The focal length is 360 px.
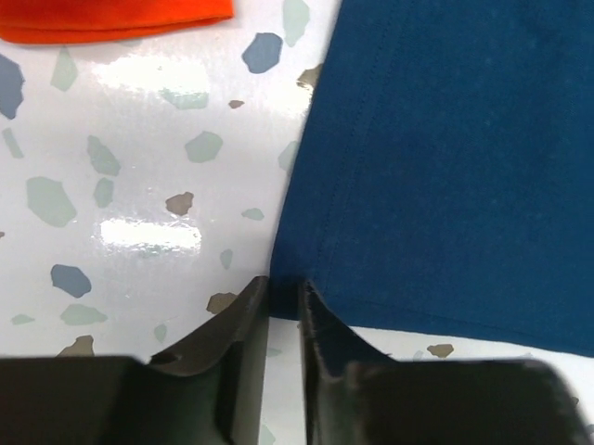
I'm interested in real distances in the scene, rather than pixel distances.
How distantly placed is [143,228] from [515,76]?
159 millimetres

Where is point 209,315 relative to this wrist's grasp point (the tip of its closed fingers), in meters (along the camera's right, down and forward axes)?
(-0.031, 0.013, 0.003)

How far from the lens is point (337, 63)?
0.133m

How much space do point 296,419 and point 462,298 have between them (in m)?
0.096

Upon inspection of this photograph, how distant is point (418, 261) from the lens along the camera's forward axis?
0.518 feet

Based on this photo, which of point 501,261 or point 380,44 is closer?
point 380,44

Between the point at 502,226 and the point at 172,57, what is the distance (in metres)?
0.151

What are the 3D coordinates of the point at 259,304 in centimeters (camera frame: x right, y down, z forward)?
(-1.4, 2.5, 11.2)

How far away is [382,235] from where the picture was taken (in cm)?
15.3

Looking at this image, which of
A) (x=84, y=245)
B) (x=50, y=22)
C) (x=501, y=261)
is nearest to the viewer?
(x=50, y=22)

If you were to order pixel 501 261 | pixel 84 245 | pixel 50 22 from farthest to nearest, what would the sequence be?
1. pixel 501 261
2. pixel 84 245
3. pixel 50 22

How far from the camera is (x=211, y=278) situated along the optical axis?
0.148 metres

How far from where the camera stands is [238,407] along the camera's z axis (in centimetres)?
7.1

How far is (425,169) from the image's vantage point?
14.8 cm

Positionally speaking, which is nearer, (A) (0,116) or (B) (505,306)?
(A) (0,116)

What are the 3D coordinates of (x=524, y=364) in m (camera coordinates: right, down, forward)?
(0.021, 0.013, 0.034)

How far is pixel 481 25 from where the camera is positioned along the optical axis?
136 mm

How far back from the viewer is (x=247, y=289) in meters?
0.127

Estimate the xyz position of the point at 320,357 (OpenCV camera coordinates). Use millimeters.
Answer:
(4, 26, 72)

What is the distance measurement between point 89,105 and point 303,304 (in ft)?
0.336

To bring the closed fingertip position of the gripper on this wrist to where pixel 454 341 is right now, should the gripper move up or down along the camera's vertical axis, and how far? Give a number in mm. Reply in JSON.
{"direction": "down", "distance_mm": 31}

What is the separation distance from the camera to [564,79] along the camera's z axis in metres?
0.145

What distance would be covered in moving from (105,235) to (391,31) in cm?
13.2

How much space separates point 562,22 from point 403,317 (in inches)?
5.31

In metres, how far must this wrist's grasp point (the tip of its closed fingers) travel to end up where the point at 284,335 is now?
0.026

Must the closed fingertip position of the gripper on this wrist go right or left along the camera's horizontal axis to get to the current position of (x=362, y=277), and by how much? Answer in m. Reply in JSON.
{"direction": "right", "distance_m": 0.034}
